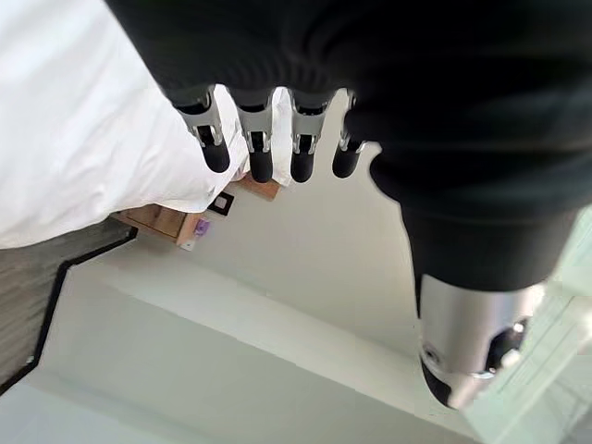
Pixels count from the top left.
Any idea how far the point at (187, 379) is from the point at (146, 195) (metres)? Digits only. 1.23
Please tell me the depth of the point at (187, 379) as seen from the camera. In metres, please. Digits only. 1.49
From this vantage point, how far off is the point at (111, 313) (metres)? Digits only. 1.42
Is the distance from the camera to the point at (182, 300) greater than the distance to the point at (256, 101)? Yes
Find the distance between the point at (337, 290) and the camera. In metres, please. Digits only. 1.98
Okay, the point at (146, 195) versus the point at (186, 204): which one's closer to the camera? point at (146, 195)
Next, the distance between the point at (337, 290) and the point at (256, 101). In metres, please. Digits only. 1.91
